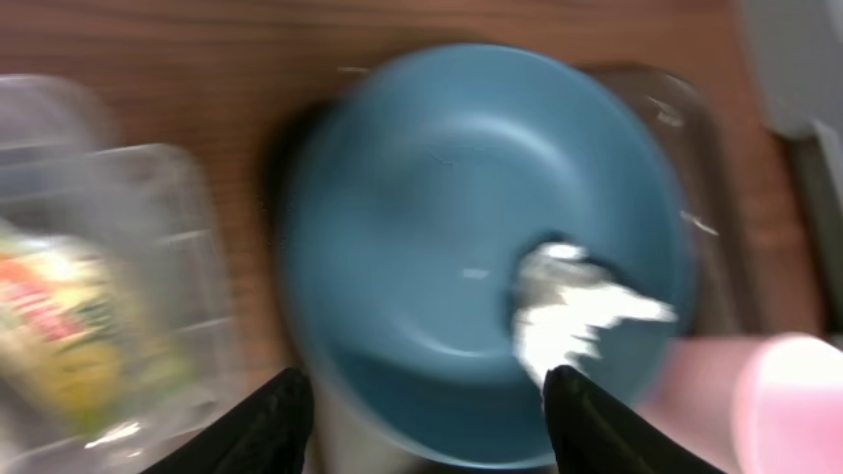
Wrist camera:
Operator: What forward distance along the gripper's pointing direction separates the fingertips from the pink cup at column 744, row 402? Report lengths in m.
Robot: 0.063
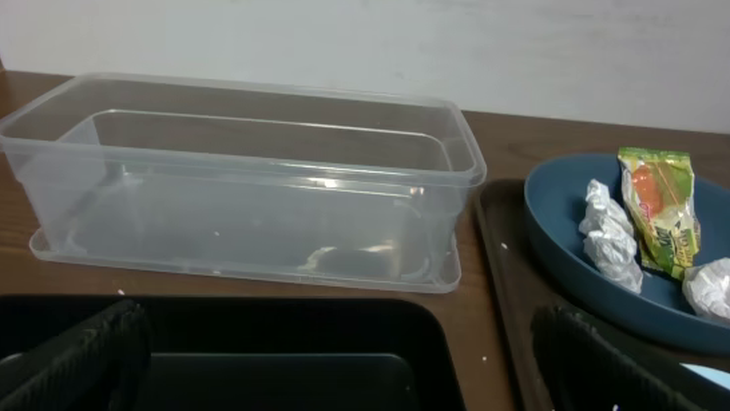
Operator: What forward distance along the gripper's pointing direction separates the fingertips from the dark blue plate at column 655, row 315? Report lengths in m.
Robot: 0.127
